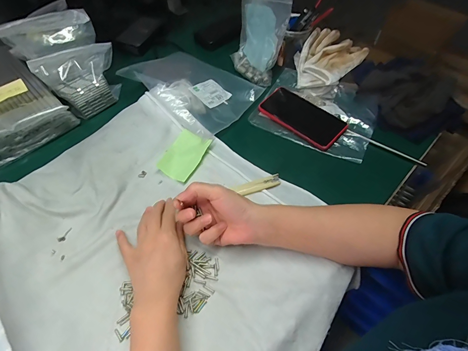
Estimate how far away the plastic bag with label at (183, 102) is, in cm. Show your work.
Edge pixels: (121, 68), (238, 119)
Physical span ≈ 26.0 cm
Apparent span = √((238 - 121)² + (119 - 68)²) = 128 px
Focal length ≈ 280 px
Distance = focal length · physical span / apparent span = 280 · 26.0 / 128 = 56.9 cm
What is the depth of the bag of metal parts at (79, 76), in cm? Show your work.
Edge pixels: (27, 66), (111, 45)
Physical span ≈ 16.9 cm
Apparent span = √((111 - 27)² + (66 - 45)²) = 87 px
Distance = focal length · physical span / apparent span = 280 · 16.9 / 87 = 54.4 cm
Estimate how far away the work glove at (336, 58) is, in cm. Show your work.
Edge pixels: (294, 56), (366, 56)
Physical span ≈ 15.9 cm
Apparent span = 366 - 294 = 72 px
Distance = focal length · physical span / apparent span = 280 · 15.9 / 72 = 61.8 cm
